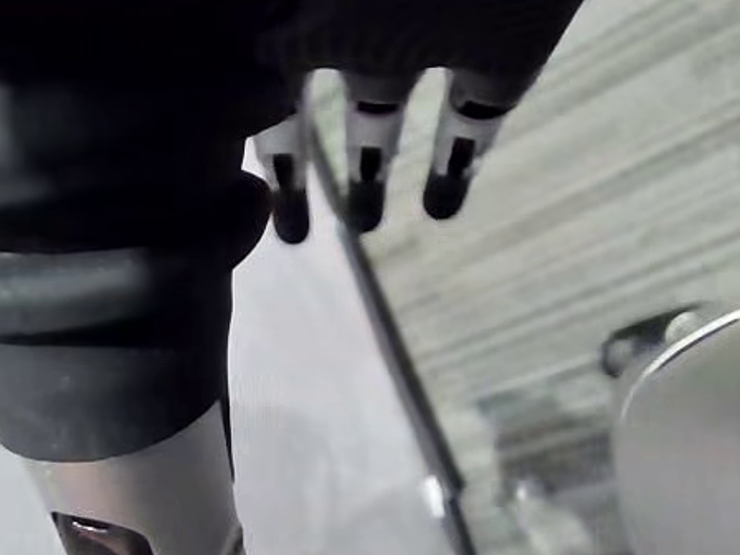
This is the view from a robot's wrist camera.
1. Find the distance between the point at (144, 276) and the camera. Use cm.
~5.4 cm
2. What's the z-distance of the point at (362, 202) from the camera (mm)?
~169 mm
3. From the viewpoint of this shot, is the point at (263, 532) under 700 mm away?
yep
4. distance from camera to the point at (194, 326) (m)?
~0.062 m
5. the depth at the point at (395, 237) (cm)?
~66.4 cm
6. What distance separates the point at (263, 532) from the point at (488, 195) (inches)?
~18.0 in
